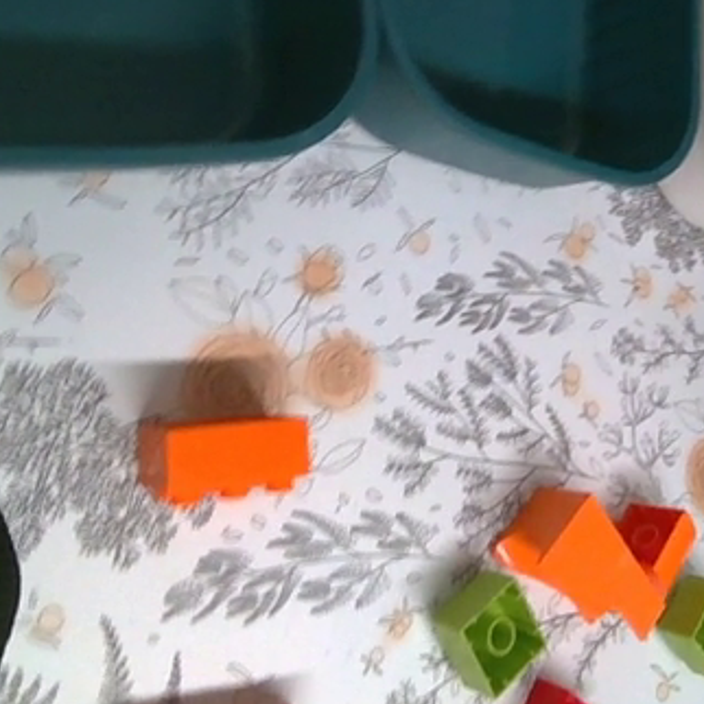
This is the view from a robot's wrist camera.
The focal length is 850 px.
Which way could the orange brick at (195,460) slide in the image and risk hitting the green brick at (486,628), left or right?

right

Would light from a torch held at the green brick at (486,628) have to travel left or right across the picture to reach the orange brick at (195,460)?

left

